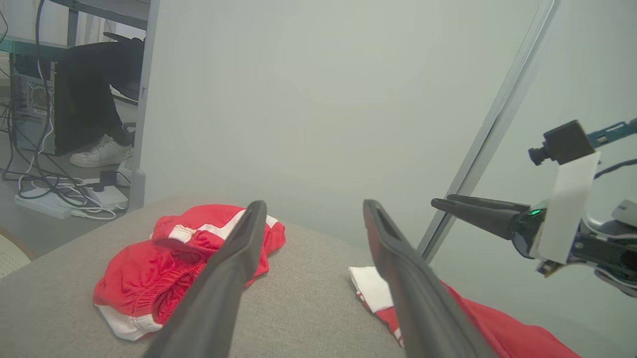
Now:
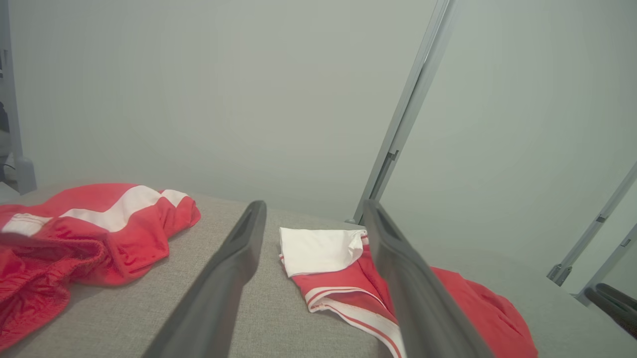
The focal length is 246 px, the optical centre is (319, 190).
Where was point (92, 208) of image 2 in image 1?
[214, 223]
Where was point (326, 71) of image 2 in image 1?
[399, 117]
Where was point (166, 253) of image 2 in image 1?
[266, 269]
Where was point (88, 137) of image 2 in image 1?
[193, 160]
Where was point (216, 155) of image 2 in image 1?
[291, 184]
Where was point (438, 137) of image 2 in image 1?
[512, 185]
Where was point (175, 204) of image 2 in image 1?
[270, 227]
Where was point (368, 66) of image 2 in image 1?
[441, 114]
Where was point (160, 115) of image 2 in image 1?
[252, 147]
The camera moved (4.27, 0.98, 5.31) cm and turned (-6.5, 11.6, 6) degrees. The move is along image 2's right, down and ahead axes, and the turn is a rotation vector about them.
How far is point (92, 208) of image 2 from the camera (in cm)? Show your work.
Match in image 1: (214, 223)
Lens distortion: too large to triangulate
Depth ≈ 27.8 cm
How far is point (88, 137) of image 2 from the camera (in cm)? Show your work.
Match in image 1: (193, 160)
Lens distortion: too large to triangulate
Depth ≈ 60.1 cm
